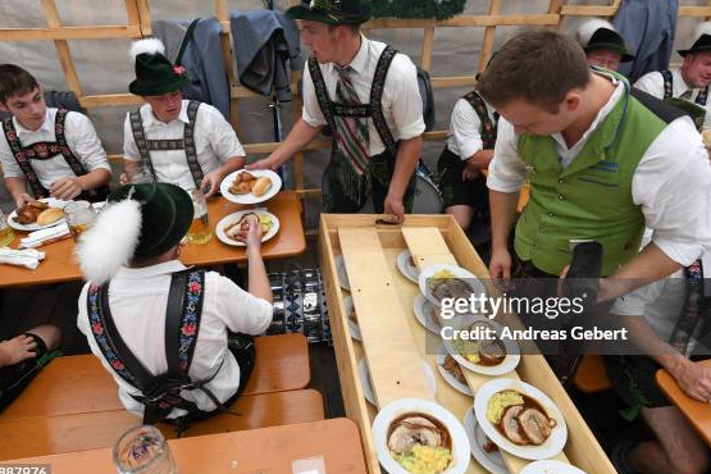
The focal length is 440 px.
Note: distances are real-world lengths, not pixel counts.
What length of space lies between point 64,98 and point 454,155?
263 cm

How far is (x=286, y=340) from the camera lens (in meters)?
2.01

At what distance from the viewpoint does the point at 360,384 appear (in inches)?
53.9

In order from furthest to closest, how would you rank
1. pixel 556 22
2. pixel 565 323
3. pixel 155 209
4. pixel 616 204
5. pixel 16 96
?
pixel 556 22 > pixel 16 96 > pixel 565 323 > pixel 616 204 > pixel 155 209

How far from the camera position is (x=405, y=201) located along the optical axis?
2.75 m

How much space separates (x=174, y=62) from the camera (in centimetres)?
272

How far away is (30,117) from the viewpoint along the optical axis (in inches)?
99.9

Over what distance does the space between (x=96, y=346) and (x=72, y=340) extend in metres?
1.79

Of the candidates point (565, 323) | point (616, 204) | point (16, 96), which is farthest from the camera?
point (16, 96)

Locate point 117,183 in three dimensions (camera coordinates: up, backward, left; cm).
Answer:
(40, -334, 181)

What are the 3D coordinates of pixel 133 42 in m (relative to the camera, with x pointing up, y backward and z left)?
(1.15, -2.59, 1.31)

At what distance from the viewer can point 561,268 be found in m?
1.81

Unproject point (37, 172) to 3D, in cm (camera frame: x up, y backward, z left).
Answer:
(42, -283, 204)

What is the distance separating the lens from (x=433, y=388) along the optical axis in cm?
148

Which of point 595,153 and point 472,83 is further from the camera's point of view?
point 472,83

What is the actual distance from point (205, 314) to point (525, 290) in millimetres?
1336

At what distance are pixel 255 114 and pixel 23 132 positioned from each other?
1.41 metres

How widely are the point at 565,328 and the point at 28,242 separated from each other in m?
2.47

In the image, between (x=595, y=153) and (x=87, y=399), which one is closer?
(x=595, y=153)

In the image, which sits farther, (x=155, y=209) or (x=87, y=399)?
(x=87, y=399)

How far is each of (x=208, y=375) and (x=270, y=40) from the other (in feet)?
6.47

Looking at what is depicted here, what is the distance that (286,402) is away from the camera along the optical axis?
1.75 m

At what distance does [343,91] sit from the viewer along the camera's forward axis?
232cm
